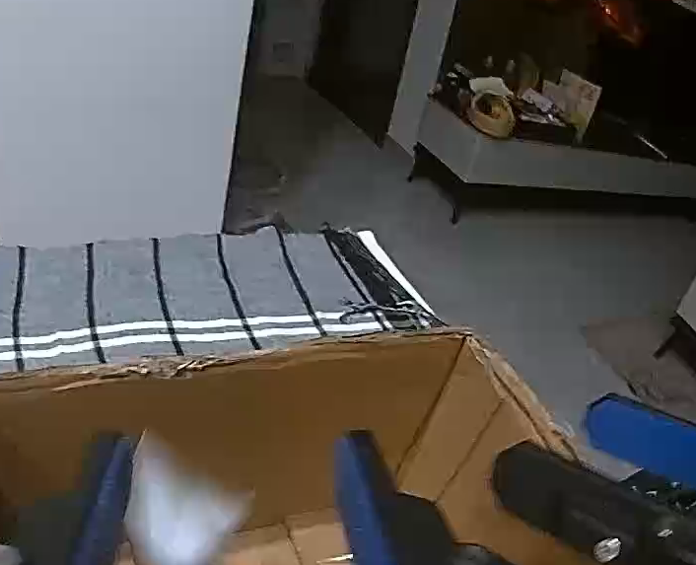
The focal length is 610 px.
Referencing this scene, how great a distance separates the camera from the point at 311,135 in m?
2.727

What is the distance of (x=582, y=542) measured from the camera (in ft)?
0.384

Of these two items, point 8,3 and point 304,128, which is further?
point 304,128

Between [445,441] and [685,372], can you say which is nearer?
[445,441]

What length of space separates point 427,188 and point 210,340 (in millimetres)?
2188

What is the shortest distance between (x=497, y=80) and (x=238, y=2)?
1.342m

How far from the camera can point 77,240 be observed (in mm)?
1336

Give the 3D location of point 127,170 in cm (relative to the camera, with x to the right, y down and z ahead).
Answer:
(-49.3, -25.8, 129.3)

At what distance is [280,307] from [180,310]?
0.084m

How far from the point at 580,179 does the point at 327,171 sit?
43.94 inches

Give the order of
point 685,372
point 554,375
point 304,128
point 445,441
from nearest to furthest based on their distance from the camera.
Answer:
1. point 445,441
2. point 554,375
3. point 685,372
4. point 304,128

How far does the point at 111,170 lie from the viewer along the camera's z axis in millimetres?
1271

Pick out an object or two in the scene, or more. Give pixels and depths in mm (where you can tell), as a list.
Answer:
- white-topped snack bar [184,538]
- open cardboard box [202,409]: 237 mm

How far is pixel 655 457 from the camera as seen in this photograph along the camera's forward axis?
0.545 feet

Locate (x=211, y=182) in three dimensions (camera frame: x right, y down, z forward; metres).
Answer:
(-0.322, -0.239, 1.409)

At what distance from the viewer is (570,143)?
2382 millimetres

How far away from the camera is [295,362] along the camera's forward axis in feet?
0.800

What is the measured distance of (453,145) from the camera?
229.7 centimetres
